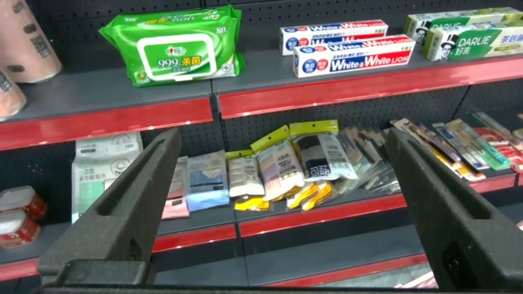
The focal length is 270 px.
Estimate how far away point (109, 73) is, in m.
0.509
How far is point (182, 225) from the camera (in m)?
0.721
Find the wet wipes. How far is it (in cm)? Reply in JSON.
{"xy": [176, 45], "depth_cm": 41.4}
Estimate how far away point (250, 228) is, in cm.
72.8
